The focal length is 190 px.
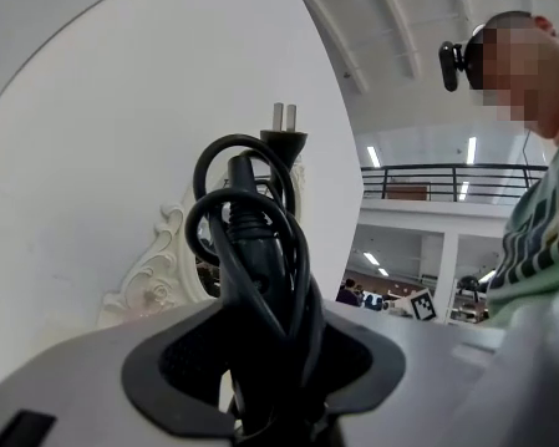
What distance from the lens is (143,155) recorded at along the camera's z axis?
1.256 ft

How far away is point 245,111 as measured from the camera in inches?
23.35

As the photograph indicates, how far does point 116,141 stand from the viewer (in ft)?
1.074

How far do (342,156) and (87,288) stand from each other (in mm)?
1405

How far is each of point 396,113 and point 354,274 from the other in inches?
188.22

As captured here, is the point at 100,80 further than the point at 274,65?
No

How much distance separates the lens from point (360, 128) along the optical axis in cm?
439.1

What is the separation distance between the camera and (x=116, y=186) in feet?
1.138

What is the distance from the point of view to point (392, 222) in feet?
9.784

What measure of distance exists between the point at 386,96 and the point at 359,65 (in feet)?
3.332

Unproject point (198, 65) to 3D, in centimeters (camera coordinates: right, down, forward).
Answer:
(-24.1, -49.2, 43.5)

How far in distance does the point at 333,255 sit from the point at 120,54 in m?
1.391

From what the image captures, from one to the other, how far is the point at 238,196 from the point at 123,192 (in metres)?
0.449

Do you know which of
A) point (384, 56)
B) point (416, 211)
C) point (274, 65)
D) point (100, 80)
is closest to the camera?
point (100, 80)

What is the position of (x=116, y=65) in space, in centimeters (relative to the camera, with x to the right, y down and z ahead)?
(-40.4, -39.8, 27.3)

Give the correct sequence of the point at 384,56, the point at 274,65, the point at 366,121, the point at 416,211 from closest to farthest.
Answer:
the point at 274,65, the point at 416,211, the point at 384,56, the point at 366,121

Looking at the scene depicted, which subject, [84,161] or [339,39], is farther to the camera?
[339,39]

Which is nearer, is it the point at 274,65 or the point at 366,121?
the point at 274,65

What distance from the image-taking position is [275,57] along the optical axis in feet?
2.171

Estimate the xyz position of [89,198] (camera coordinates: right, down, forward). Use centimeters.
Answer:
(-43.3, -4.8, 30.3)

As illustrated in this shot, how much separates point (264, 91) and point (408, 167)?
373.5cm

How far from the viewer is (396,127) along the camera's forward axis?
3.909 m

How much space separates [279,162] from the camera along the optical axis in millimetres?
110
